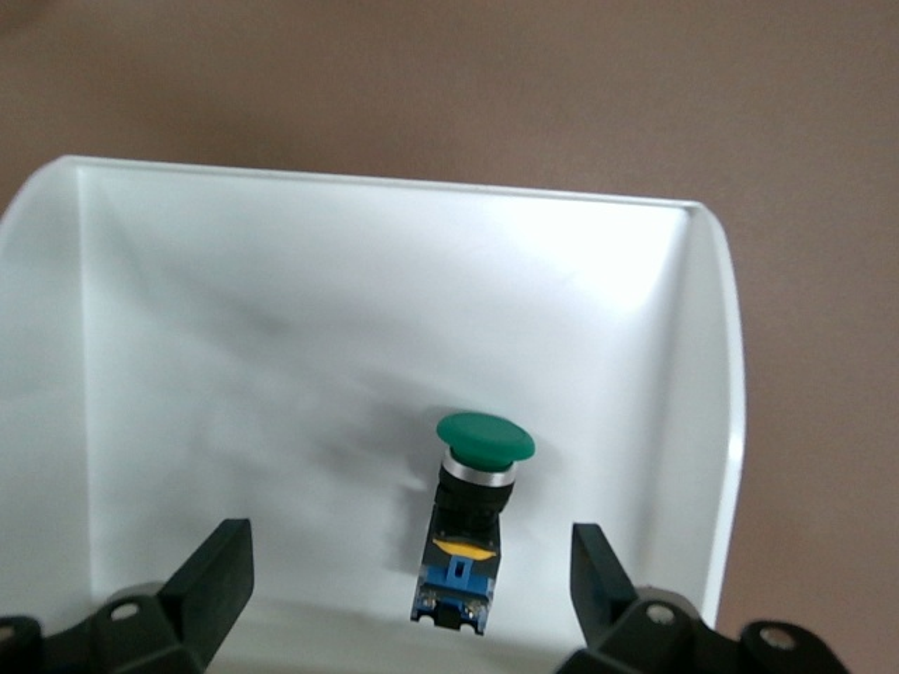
(1) From where this photo was taken, how far away is the green-capped push button?
Solution: 8.3 inches
(2) Before I do anything, I need to know how wide the green-capped push button is.
Solution: 1.4 inches
